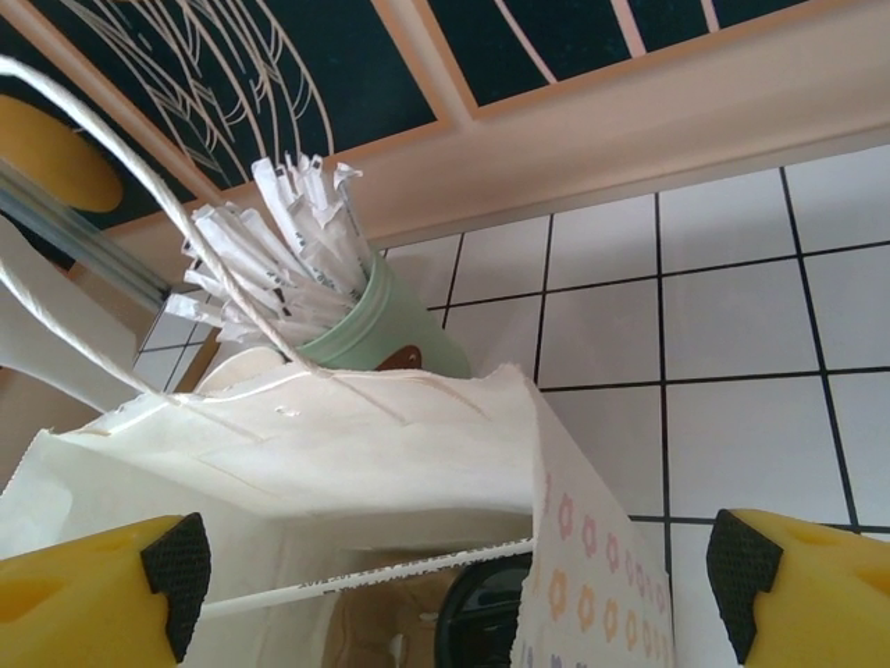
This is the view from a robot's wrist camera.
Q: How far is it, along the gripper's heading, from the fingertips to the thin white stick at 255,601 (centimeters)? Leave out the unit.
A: 10.1
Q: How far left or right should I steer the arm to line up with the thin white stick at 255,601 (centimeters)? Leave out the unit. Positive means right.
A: -8.9
